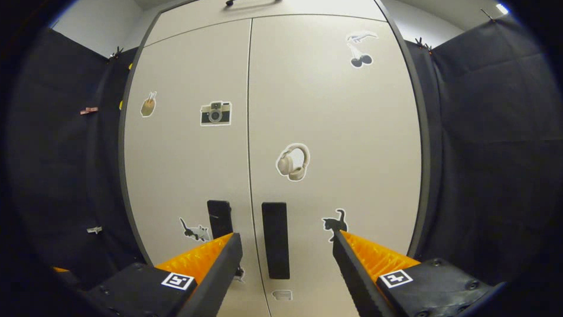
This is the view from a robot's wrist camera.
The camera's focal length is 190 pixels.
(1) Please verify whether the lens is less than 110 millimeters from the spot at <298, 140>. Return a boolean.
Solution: false
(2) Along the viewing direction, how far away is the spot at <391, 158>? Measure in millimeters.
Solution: 235 millimeters.
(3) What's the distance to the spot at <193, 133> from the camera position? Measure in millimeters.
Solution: The camera is 254 millimeters from the spot at <193, 133>.
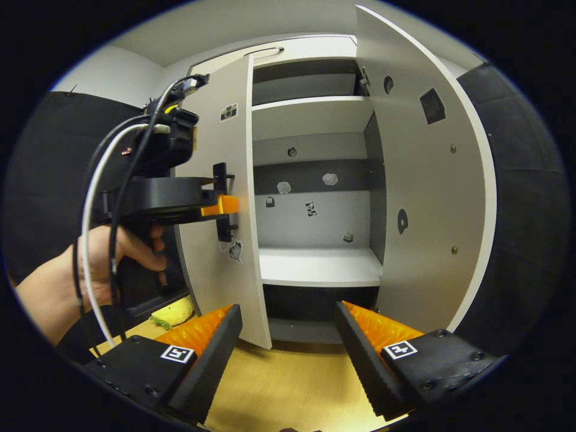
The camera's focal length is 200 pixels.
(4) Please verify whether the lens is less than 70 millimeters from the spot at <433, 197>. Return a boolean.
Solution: false
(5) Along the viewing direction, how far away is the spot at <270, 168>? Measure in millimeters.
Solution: 676 millimeters.
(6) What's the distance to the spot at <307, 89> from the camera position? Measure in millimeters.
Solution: The camera is 542 millimeters from the spot at <307, 89>.
